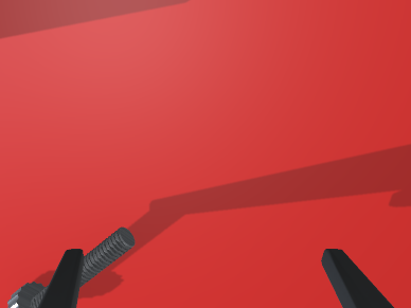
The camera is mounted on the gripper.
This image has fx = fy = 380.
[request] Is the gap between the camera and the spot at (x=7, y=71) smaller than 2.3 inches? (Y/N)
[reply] N
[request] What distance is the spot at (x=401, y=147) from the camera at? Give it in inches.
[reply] 5.6 inches
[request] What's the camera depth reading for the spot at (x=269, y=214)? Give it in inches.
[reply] 5.8 inches
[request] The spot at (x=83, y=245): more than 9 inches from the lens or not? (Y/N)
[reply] N
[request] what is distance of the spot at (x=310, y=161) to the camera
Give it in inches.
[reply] 5.5 inches
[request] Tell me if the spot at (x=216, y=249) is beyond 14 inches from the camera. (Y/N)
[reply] N
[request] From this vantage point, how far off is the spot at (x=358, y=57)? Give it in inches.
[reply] 4.8 inches
